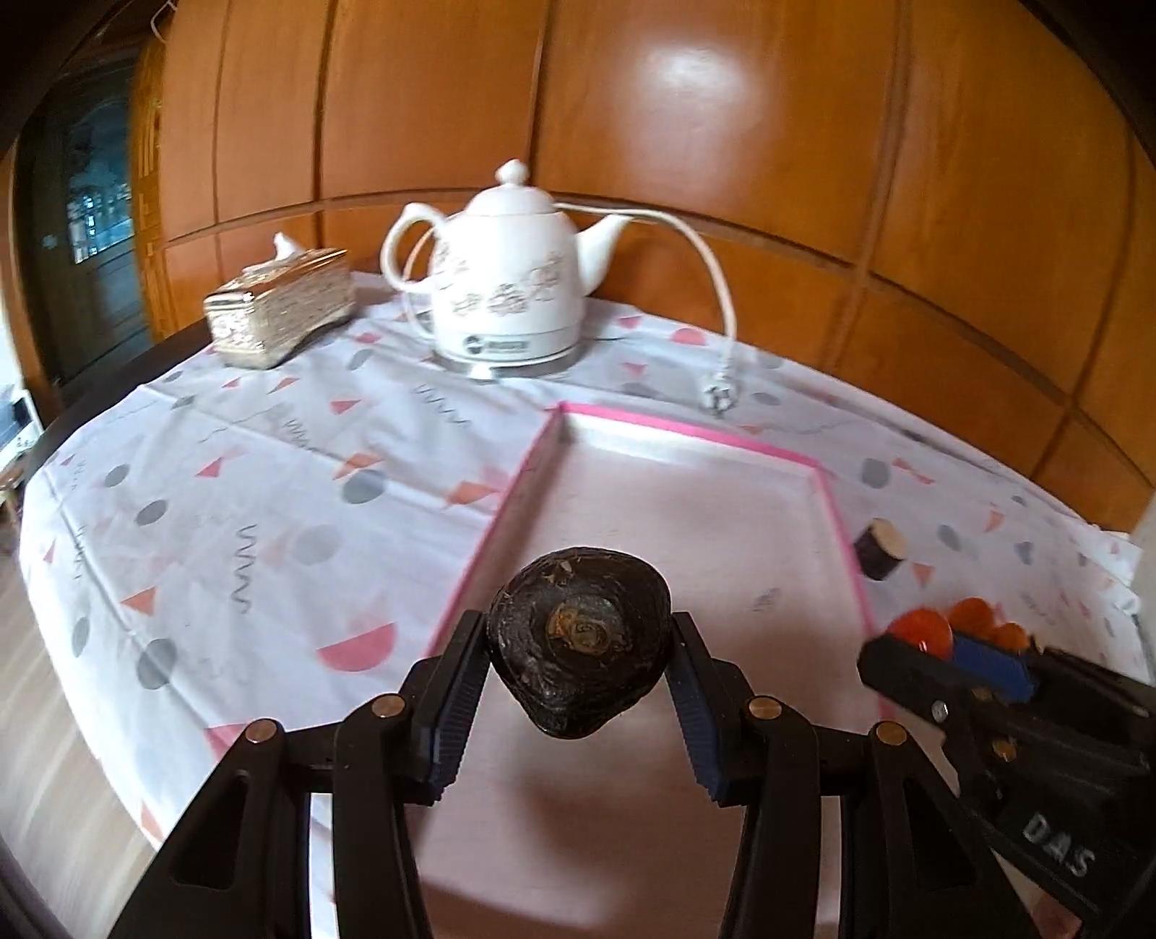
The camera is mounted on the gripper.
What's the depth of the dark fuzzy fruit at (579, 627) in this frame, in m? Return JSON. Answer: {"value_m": 0.102}
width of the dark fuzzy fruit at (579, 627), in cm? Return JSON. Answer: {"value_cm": 4.7}
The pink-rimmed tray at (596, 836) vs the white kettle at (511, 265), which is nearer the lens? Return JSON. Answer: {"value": "pink-rimmed tray"}
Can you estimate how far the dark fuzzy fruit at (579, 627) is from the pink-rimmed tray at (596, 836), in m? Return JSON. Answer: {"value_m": 0.095}
